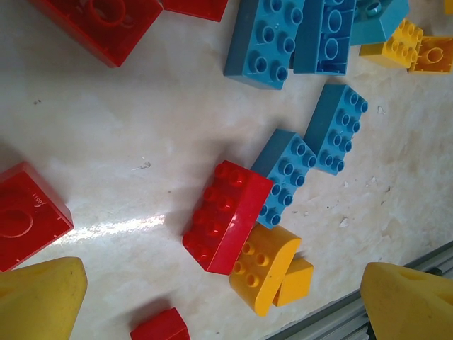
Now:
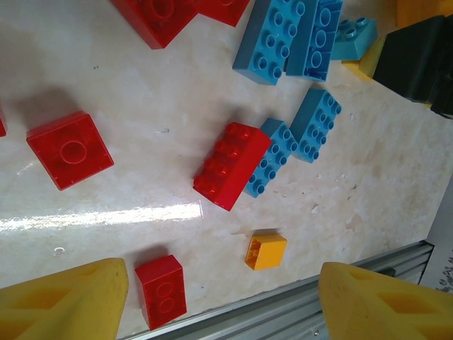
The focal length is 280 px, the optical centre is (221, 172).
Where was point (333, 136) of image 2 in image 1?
[359, 136]
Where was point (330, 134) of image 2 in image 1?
[355, 136]
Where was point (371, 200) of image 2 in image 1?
[408, 199]
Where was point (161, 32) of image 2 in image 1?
[112, 44]
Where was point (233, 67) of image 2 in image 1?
[225, 73]
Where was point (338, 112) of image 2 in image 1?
[364, 110]
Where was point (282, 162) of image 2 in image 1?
[299, 183]
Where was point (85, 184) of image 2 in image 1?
[50, 247]
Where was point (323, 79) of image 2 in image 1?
[343, 73]
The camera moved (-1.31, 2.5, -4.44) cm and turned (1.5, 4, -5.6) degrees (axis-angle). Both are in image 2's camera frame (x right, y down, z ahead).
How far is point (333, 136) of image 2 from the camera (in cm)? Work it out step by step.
In image 1: (359, 136)
Lens distortion: small
Corrected for the turn = (359, 136) rotated by (-1.5, -4, 5.6) degrees = (338, 157)
Shift in y = 157 - 136 = 21 px
Pixels from centre = 157 - 172 = -15 px
Depth = (focal length × move down - pixels from centre × move ahead) / shift = (280 × 2.5 - (-15) × (-4.44)) / 21 = (700 - 66.6) / 21 = 633.4 / 21 = 30.2 cm
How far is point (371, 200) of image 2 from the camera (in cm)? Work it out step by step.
In image 1: (408, 199)
Lens distortion: small
Corrected for the turn = (408, 199) rotated by (-1.5, -4, 5.6) degrees = (378, 222)
Shift in y = 222 - 200 = 22 px
Pixels from centre = 222 - 172 = 50 px
Depth = (focal length × move down - pixels from centre × move ahead) / shift = (280 × 2.5 - 50 × (-4.44)) / 22 = (700 - (-222)) / 22 = 922 / 22 = 41.9 cm
